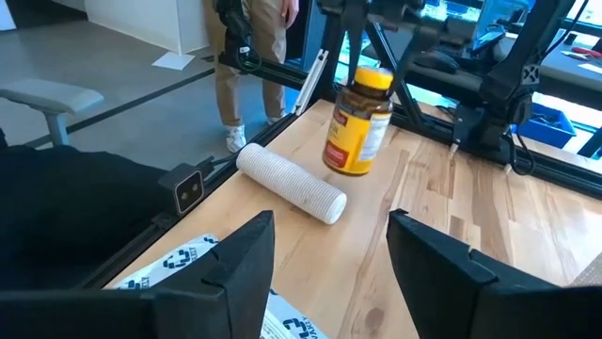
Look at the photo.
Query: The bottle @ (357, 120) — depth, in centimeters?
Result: Maybe 36.7 centimeters.
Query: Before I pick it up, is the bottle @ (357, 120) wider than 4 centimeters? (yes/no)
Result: yes
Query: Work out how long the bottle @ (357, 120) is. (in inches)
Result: Estimated 5.4 inches.
